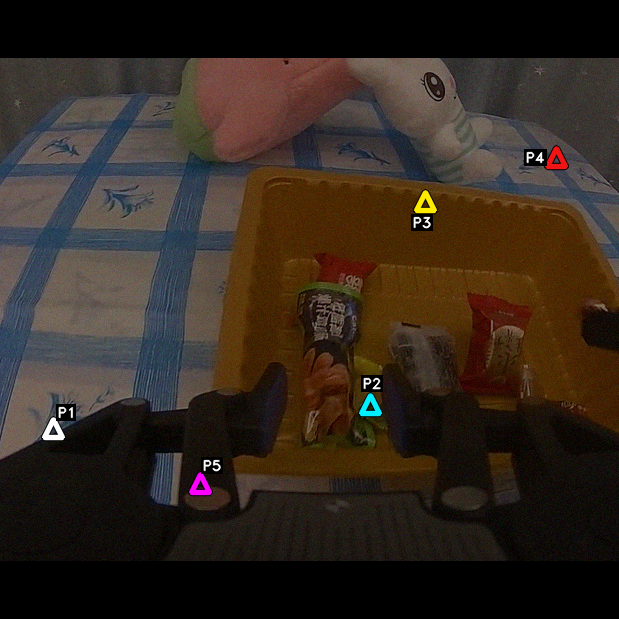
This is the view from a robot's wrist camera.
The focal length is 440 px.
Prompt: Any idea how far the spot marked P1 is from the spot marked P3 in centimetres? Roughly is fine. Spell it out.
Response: thirty centimetres

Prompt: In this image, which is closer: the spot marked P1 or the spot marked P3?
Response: the spot marked P1

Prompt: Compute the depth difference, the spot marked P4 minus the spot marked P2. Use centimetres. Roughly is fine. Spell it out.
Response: thirty centimetres

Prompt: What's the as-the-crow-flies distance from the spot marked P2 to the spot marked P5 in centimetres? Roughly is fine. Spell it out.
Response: nineteen centimetres

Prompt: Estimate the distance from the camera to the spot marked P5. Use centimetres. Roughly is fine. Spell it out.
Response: seven centimetres

